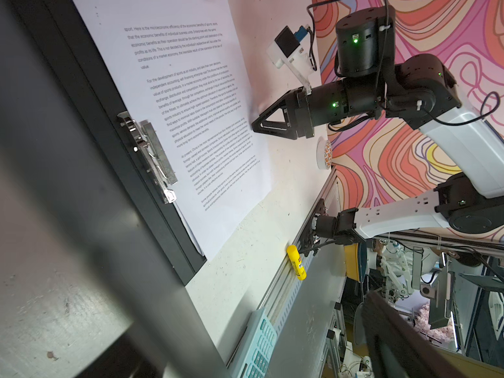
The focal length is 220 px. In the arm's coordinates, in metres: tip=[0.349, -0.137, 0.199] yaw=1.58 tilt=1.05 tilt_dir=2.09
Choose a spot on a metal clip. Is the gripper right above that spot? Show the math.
Metal clip: pixel (142, 132)
Where the gripper would land: (89, 242)
Offset right in the picture ≈ 0.047 m
Offset up in the picture ≈ 0.099 m
Picture right, in the arm's axes = (cos(yaw), sin(yaw)) = (cos(1.58), sin(1.58)) = (-0.009, 1.000)
Picture up, in the arm's axes = (-sin(yaw), cos(yaw)) = (-1.000, -0.009)
Move = offset right · picture right + offset up · picture up = 0.047 · (-0.009, 1.000) + 0.099 · (-1.000, -0.009) = (-0.099, 0.046) m
Target = tip + move = (0.349, -0.137) + (-0.099, 0.046) = (0.250, -0.091) m
Length of the move = √((-0.099)² + 0.046²) = 0.109 m
Lined up (within 0.02 m)? 0.109 ≥ 0.02, so no
